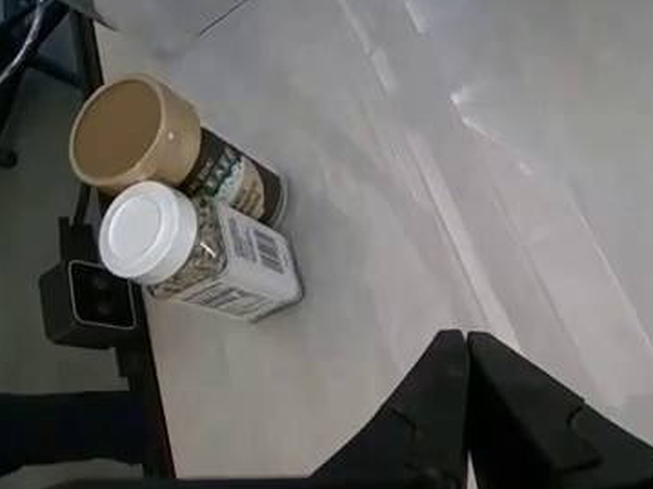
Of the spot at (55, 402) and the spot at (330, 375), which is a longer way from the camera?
Probably the spot at (55, 402).
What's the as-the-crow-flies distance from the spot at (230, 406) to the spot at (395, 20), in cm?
About 25.7 cm, straight-line.
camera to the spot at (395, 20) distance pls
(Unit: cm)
37.3 cm or so.
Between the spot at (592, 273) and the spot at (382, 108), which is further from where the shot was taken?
I think the spot at (382, 108).
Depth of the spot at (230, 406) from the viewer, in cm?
Roughly 34.9 cm from the viewpoint.
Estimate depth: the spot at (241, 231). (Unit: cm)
Close to 30.4 cm.
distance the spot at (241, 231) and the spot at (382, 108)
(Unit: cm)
12.1 cm or so.
